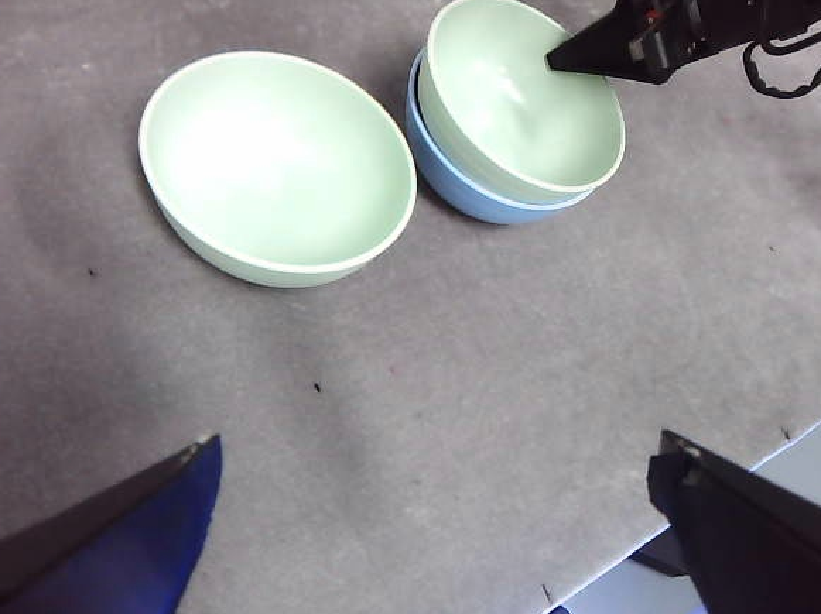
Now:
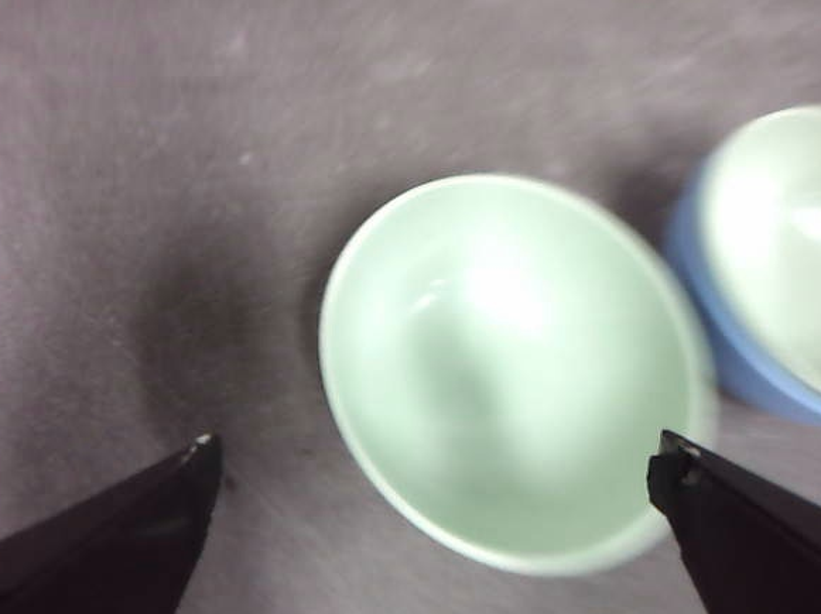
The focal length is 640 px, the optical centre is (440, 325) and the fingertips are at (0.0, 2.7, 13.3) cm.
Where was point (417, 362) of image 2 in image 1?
[222, 188]
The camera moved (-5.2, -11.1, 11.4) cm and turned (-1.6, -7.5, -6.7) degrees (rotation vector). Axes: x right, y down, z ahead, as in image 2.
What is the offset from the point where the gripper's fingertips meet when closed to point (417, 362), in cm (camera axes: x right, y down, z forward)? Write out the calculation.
Same point in image 1: (222, 188)
Lens distortion: small
With the camera's turn undone = (222, 188) rotated by (1.6, 7.5, 6.7) degrees = (328, 155)
Disparity in y = 155 − 362 = -207 px
Pixels from centre = 155 − 325 = -170 px
Depth = (focal length × move down − pixels from centre × move ahead) / disparity = (640 × (-11.1) − (-170) × 11.4) / (-207) = (-7104 − (-1938)) / (-207) = -5166 / (-207) = 25.0 cm
Right of the camera = (x − centre x) × depth / focal length = (417 − 440) × 25.0 / 640 = -0.9 cm
Down from the camera = (y − centre y) × depth / focal length = (362 − 325) × 25.0 / 640 = 1.4 cm
Offset = (right, down, depth) − fingertips = (-0.9, 1.4, 25.0) − (0.0, 2.7, 13.3) = (-0.9, -1.3, 11.7) cm
Would closing now pinch that exact spot? no
